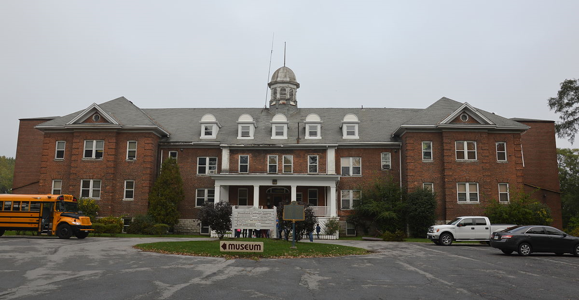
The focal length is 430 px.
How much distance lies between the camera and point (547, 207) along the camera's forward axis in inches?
1228

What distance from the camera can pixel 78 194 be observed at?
3325cm

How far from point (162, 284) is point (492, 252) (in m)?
16.5

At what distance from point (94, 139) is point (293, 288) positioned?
28.7 metres

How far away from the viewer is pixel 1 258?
48.3 ft

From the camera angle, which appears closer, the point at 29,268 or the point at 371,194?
the point at 29,268

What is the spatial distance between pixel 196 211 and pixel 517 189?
25.1 meters

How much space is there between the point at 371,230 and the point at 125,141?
20694mm

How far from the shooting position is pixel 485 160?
32344 mm

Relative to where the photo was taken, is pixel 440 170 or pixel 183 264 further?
pixel 440 170

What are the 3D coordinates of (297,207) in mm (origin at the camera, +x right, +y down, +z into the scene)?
(392, 2689, 19828)

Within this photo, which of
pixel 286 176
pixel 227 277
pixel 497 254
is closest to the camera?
pixel 227 277

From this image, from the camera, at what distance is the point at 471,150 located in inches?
1281

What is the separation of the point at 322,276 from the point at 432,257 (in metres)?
7.25

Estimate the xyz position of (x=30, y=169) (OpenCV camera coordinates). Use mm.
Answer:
(-23814, 1776, 39281)

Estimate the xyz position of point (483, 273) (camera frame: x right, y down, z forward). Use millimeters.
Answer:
(6022, 3825, 13273)

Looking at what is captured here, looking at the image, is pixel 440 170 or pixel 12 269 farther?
pixel 440 170

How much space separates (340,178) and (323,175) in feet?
10.4

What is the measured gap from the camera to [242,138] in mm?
35656

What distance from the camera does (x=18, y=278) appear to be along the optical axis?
11164mm

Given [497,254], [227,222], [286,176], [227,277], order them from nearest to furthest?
[227,277], [497,254], [227,222], [286,176]

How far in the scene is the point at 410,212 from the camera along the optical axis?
101ft

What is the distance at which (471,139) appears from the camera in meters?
32.6
